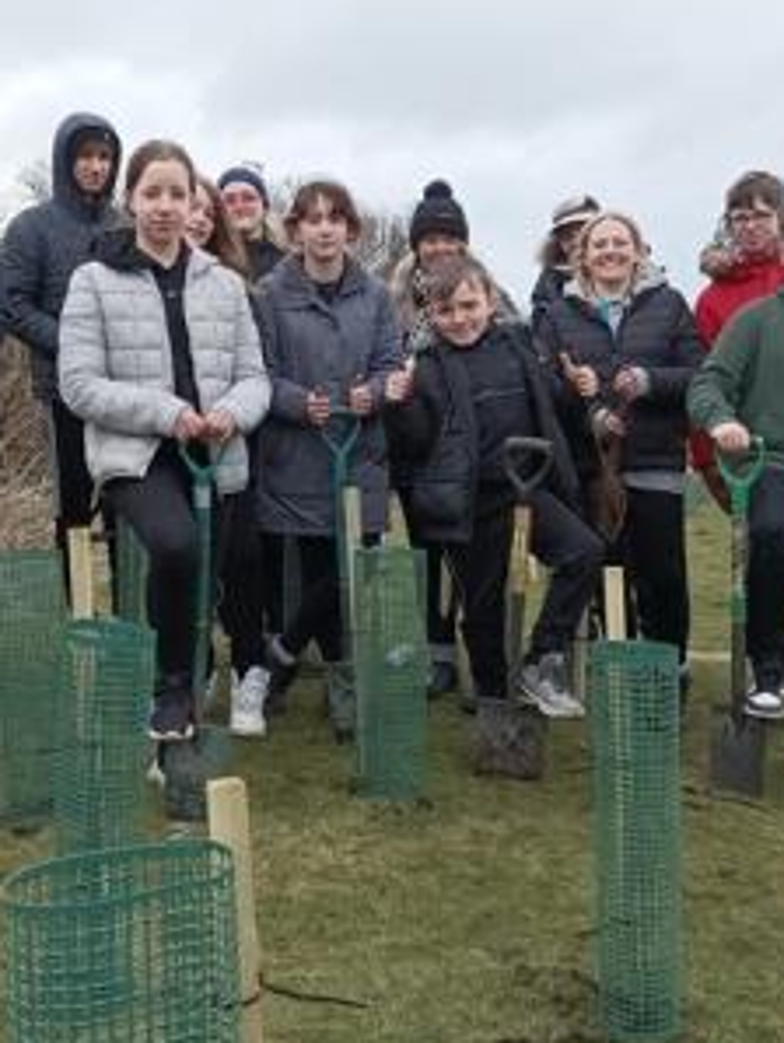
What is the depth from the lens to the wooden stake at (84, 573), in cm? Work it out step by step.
Edge pixels: (81, 527), (86, 619)
Real span across the line of sight ≈ 23.5 cm
Span in pixels = √((86 - 81)² + (619 - 527)²) = 92 px
Focal length ≈ 1530 px
Distance from the camera = focal length · real span / span in pixels = 1530 · 23.5 / 92 = 390.8 cm
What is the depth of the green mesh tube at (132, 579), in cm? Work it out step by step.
Edge pixels: (126, 523), (126, 620)
Real span across the line of sight ≈ 31.6 cm
Span in pixels = 620 - 523 = 97 px
Distance from the camera = focal length · real span / span in pixels = 1530 · 31.6 / 97 = 498.4 cm
